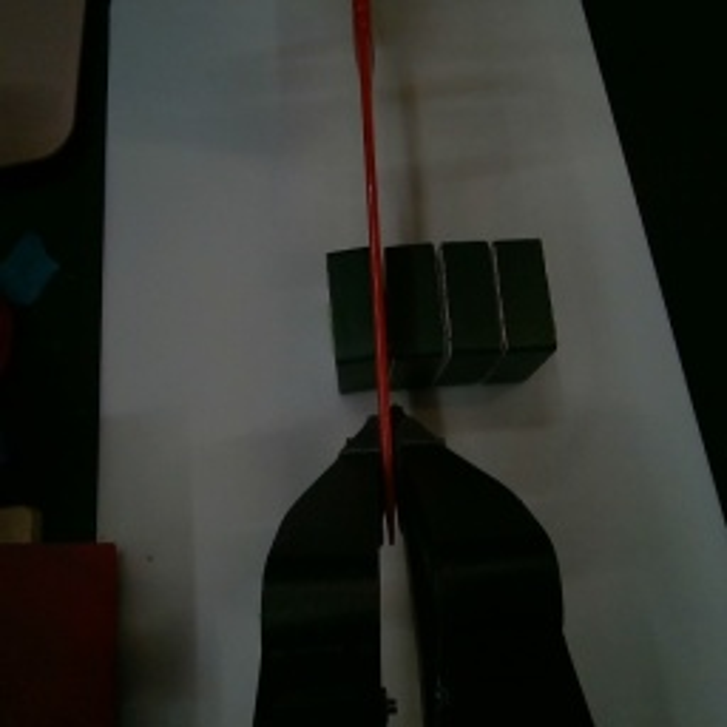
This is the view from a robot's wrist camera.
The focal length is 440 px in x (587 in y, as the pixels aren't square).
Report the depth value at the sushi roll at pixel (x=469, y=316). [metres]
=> 0.150 m.
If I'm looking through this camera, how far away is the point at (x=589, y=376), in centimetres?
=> 18.6 cm.
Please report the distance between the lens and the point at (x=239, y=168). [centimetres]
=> 20.4 cm.
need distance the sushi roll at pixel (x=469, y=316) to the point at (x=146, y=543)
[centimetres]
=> 13.9 cm.
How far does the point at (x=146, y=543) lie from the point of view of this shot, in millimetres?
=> 170 mm.
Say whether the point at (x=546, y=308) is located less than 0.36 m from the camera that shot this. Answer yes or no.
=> Yes.
